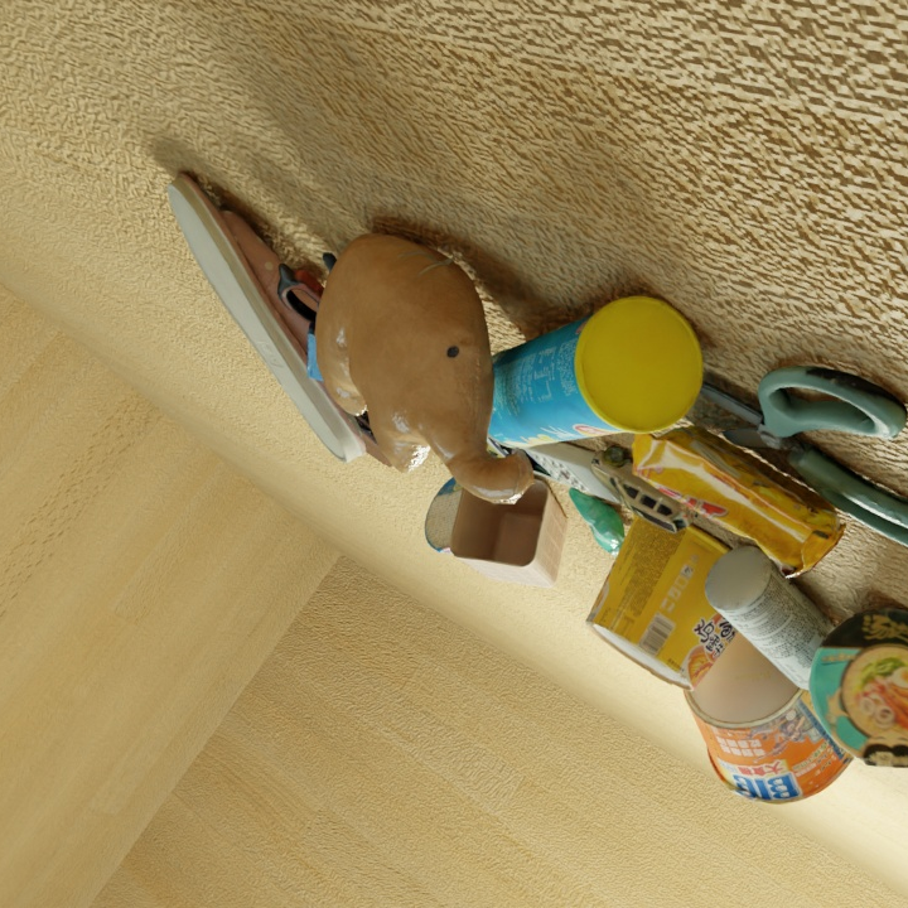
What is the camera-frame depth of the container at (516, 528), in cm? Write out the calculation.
Edges: (451, 532), (565, 532)
Actual size parallel to the image plane: about 11.4 cm
Size in the image = 565 - 451 = 114 px
Focal length: about 1160 px
Distance = focal length * actual size / size in the image = 1160 * 11.4 / 114 = 116.0 cm
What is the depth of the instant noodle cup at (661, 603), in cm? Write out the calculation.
Edges: (705, 531), (643, 667)
Actual size parallel to the image plane: about 12.8 cm
Size in the image = sqrt((705 - 643)^2 + (667 - 531)^2) = 149 px
Distance = focal length * actual size / size in the image = 1160 * 12.8 / 149 = 99.7 cm
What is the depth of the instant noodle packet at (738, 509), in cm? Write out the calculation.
Edges: (636, 435), (823, 558)
Actual size parallel to the image plane: about 13.3 cm
Size in the image = sqrt((823 - 636)^2 + (558 - 435)^2) = 224 px
Distance = focal length * actual size / size in the image = 1160 * 13.3 / 224 = 68.9 cm
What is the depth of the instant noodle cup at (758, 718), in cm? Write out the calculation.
Edges: (699, 679), (823, 790)
Actual size parallel to the image plane: about 15.0 cm
Size in the image = sqrt((823 - 699)^2 + (790 - 679)^2) = 166 px
Distance = focal length * actual size / size in the image = 1160 * 15.0 / 166 = 104.8 cm
